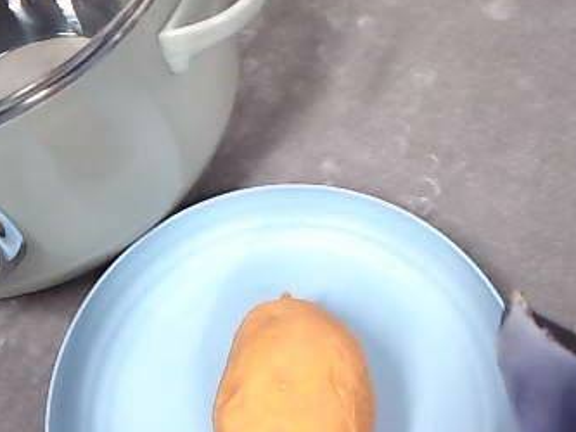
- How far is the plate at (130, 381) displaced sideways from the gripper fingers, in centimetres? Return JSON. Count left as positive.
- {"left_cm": 4.5}
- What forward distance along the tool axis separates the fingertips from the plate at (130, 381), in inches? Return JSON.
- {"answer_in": 7.2}
